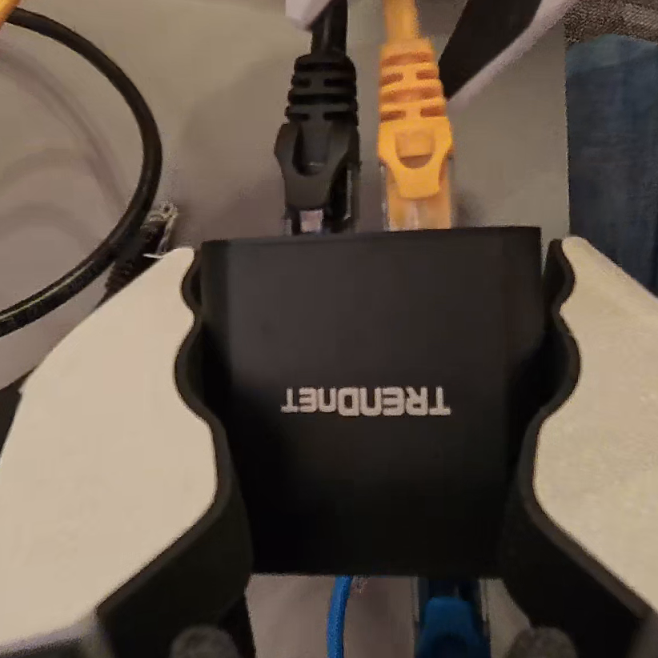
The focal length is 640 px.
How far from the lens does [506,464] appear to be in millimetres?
92

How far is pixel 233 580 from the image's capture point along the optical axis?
78 millimetres

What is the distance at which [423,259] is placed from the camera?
93 millimetres

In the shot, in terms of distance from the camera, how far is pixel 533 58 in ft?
0.99

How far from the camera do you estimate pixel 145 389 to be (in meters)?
0.09

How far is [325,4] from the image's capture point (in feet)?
0.30

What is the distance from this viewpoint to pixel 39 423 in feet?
0.29

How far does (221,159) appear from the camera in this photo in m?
0.26
